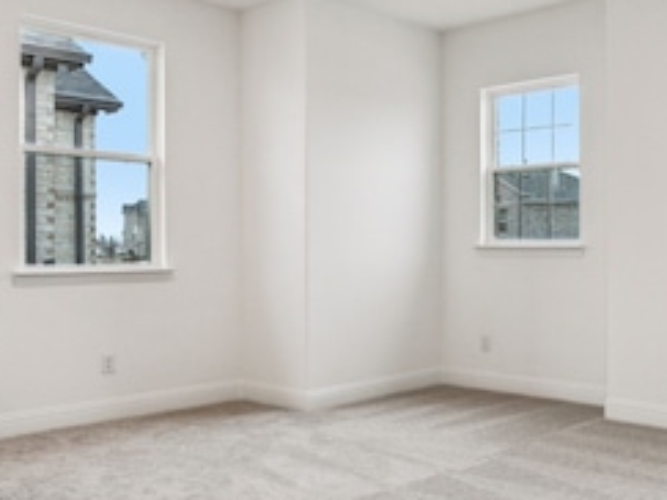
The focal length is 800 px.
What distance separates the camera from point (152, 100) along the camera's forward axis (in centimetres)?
559

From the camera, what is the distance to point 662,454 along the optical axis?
3.89 metres

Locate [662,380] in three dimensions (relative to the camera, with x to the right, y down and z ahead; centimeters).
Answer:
(193, 77, 445)

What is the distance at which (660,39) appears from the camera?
14.6 feet

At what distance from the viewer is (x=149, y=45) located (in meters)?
5.55

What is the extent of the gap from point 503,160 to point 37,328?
329cm

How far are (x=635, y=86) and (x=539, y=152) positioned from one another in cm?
117

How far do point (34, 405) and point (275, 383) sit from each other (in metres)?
1.44

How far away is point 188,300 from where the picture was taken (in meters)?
5.69

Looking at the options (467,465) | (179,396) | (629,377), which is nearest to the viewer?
(467,465)

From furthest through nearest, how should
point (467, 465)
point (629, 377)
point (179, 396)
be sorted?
point (179, 396) → point (629, 377) → point (467, 465)

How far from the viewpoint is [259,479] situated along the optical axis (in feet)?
12.6

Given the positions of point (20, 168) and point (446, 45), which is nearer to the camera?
point (20, 168)

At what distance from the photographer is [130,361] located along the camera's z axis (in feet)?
17.8

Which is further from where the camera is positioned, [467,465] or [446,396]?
[446,396]

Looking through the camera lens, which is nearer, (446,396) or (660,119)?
(660,119)

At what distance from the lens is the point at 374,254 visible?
580cm

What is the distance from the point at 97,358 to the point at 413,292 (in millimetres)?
2191

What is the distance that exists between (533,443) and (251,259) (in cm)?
249

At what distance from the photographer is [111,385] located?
535cm

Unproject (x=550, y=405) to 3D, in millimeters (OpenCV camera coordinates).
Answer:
(1484, 1056, 5292)

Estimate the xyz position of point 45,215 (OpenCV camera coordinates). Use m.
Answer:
(-1.65, -0.20, 5.17)

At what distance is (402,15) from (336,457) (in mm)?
3292
